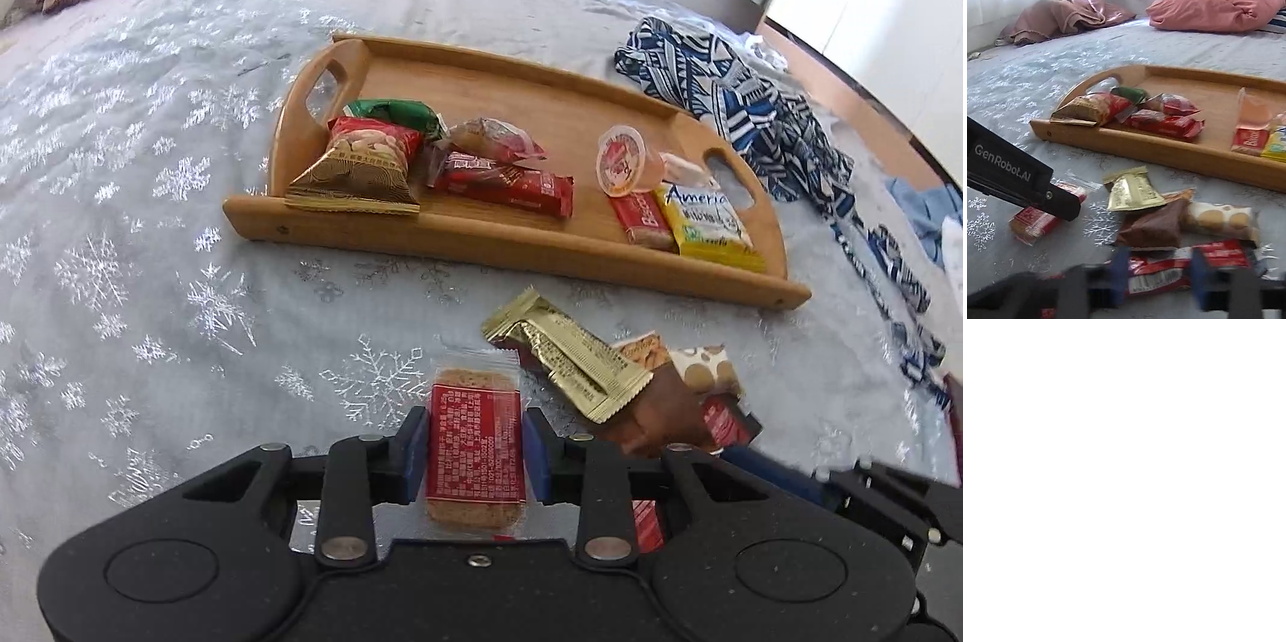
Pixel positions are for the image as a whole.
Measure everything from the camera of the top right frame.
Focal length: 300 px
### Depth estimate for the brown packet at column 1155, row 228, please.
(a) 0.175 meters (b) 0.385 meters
a

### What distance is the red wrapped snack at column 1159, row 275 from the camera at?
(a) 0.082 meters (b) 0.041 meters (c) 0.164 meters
c

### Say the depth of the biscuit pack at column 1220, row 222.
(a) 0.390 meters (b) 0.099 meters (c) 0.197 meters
c

